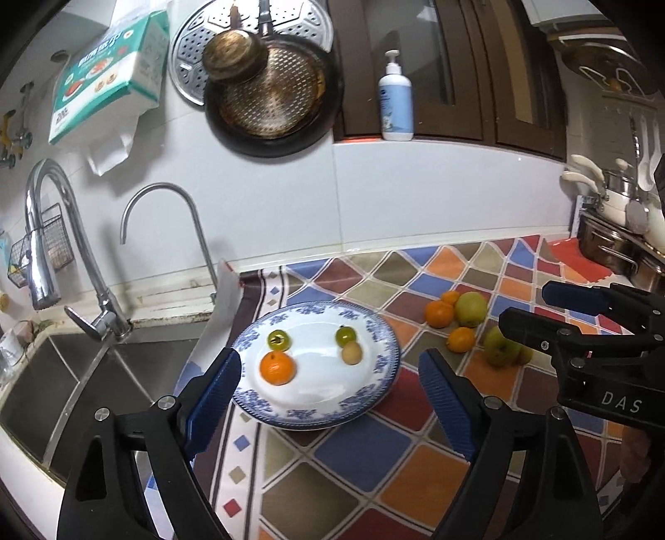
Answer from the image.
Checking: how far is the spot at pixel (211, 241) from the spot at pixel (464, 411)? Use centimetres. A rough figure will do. 48
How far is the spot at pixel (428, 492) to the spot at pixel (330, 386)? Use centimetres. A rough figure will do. 16
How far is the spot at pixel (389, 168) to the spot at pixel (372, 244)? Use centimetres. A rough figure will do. 15
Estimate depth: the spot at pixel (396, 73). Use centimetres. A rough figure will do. 34
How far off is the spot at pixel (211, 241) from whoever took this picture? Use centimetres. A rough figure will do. 45
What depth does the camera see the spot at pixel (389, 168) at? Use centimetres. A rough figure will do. 42
